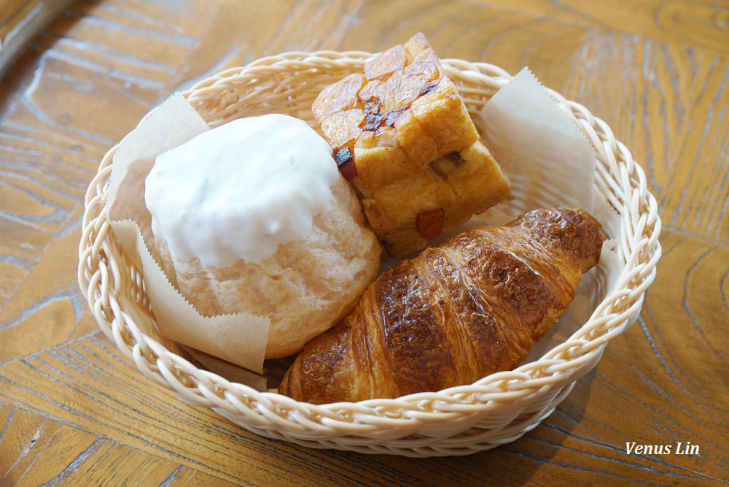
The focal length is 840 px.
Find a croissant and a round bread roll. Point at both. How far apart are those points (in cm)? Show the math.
Croissant: at (450, 310), depth: about 34.9 cm
Round bread roll: at (263, 228), depth: about 33.7 cm
Offset in the image plane: about 8.3 cm
Depth offset = 34.9 - 33.7 = 1.2 cm
Total distance = sqrt(offset in the image plane^2 + depth offset^2) = sqrt(8.3^2 + 1.2^2) = 8.4 cm
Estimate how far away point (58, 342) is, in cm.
40.8
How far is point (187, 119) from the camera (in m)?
0.392
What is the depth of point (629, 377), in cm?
38.8
